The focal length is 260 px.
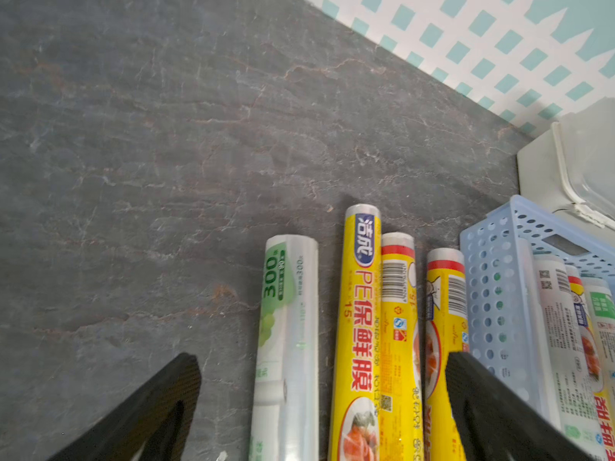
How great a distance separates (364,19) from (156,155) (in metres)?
0.43

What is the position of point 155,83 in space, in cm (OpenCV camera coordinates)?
(-16.6, -15.0, 28.5)

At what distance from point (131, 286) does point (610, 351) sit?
0.53 metres

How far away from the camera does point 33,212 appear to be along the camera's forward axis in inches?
8.35

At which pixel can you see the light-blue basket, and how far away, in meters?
(493,279), 0.274 meters

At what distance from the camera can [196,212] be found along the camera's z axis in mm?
251

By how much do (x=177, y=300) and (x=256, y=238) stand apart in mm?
84

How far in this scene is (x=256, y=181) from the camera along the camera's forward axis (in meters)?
0.28

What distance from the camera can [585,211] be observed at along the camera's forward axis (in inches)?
14.13

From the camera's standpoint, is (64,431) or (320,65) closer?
(64,431)

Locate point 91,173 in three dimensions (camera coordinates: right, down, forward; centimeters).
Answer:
(-19.0, -4.7, 23.5)

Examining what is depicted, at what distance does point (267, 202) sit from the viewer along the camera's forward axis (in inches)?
10.91

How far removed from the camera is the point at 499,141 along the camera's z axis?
46.8 centimetres

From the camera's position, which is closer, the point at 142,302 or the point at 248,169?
the point at 142,302

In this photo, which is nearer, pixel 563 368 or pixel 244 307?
pixel 244 307

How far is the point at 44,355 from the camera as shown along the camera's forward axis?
0.607ft

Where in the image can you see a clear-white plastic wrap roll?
(285, 339)

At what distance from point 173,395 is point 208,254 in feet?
0.55

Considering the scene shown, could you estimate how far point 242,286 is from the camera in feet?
0.79
